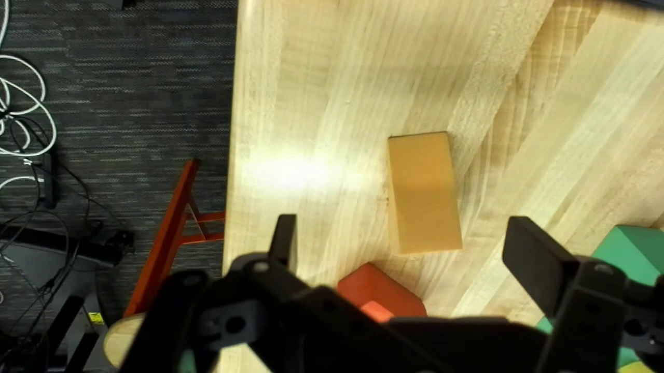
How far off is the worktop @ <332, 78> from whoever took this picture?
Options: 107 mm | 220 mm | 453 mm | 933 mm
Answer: 220 mm
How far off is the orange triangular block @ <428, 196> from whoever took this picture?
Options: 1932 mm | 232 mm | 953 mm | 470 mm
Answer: 232 mm
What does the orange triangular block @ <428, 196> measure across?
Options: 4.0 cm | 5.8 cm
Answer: 4.0 cm
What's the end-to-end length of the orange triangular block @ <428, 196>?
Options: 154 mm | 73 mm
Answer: 73 mm
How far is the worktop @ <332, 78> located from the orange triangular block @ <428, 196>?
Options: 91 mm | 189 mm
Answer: 91 mm
